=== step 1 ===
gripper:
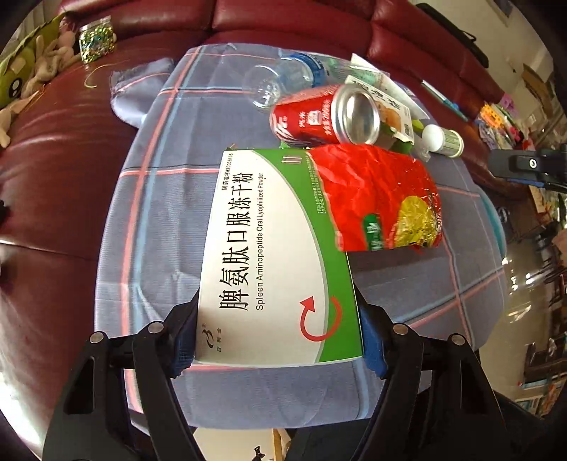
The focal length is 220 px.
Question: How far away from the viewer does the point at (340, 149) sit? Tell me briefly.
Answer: Roughly 5.4 in from the viewpoint.

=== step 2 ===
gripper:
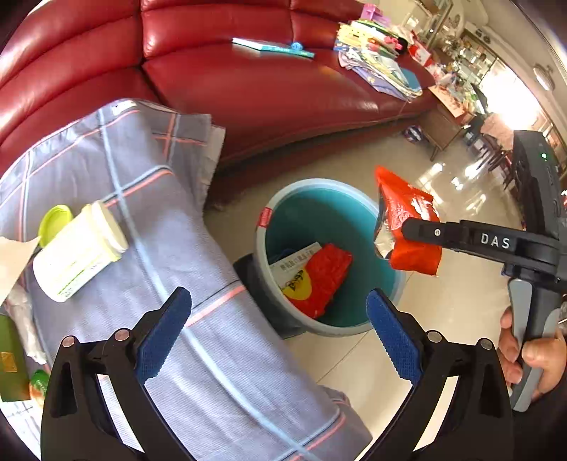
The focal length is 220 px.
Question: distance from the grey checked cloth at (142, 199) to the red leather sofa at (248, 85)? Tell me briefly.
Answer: Roughly 17.0 in in a straight line.

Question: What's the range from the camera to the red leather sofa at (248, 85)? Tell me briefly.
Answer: Looks like 18.1 in.

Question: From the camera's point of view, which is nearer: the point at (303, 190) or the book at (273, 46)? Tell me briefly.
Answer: The point at (303, 190) is in front.

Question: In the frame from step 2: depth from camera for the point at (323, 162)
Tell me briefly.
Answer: About 39.3 in from the camera.

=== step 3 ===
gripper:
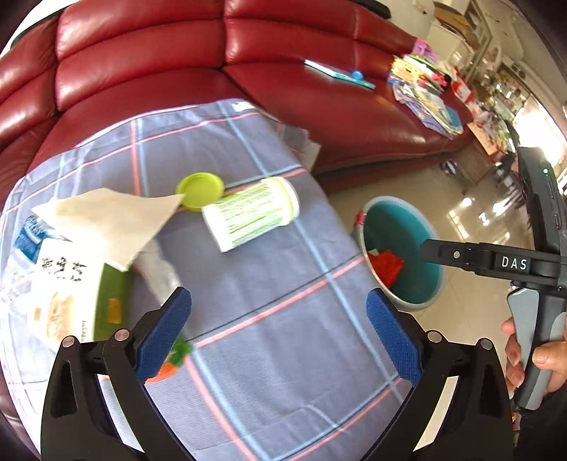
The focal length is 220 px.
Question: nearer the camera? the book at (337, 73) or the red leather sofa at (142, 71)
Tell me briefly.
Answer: It's the red leather sofa.

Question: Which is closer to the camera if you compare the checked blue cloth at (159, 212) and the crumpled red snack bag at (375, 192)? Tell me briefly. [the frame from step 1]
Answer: The crumpled red snack bag, it seems.

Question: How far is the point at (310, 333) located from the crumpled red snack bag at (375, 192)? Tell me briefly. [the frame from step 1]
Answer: 3.6 in or so.

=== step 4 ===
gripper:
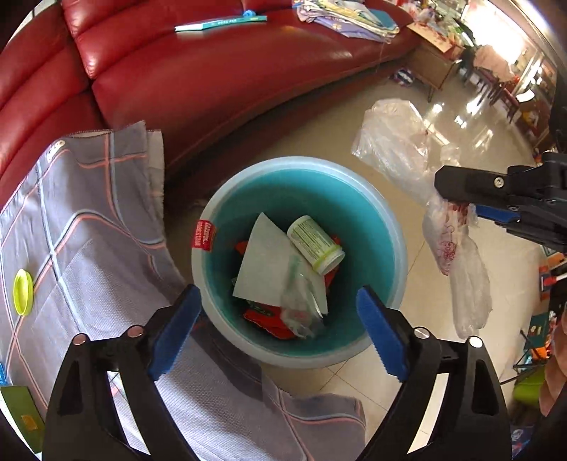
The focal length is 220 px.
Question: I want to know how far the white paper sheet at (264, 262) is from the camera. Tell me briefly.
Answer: Close to 11.5 in.

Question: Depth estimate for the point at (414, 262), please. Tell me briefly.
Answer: Maybe 26.6 in.

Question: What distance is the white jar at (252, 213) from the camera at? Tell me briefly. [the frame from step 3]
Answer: The depth is 8.0 in.

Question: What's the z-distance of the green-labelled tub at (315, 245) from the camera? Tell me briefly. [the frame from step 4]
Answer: The depth is 12.5 in.

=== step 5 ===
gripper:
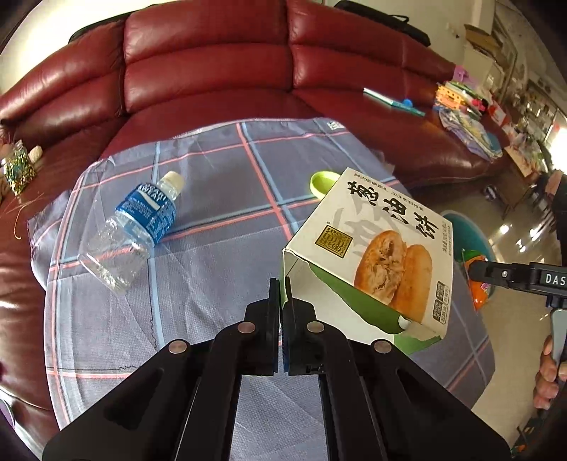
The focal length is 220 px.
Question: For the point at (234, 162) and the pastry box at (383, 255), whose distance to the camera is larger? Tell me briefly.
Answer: the point at (234, 162)

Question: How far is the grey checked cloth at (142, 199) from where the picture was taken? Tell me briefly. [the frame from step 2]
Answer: 7.6 in.

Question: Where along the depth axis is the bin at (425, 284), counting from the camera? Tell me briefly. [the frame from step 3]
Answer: It's roughly 14.8 in from the lens.

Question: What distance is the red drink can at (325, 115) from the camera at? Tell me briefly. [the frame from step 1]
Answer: Looks like 5.9 in.

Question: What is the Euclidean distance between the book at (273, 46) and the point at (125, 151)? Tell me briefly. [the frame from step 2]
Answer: It comes to 27.5 in.

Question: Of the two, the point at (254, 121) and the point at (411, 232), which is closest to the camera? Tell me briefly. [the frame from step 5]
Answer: Looks like the point at (411, 232).

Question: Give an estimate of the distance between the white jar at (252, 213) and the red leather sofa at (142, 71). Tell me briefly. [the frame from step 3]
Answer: Somewhere around 30.7 in.

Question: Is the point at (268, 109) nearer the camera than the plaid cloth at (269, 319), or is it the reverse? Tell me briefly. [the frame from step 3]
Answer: I'd say the plaid cloth at (269, 319).

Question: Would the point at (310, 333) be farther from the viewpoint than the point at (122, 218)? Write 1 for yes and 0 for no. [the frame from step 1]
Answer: 0

